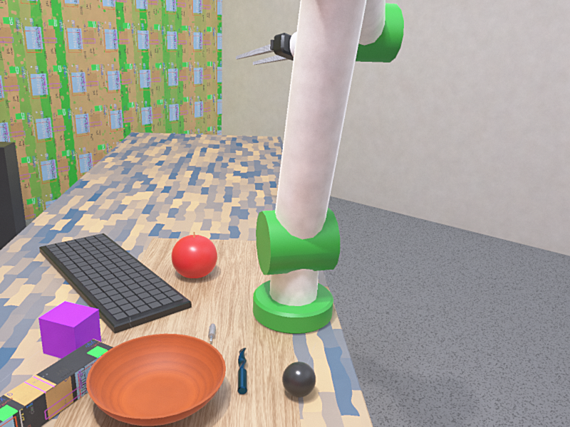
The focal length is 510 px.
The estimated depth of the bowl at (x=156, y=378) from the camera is 66.2 cm.
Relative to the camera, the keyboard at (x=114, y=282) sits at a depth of 87.7 cm.
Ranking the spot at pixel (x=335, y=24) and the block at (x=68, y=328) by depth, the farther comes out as the block at (x=68, y=328).
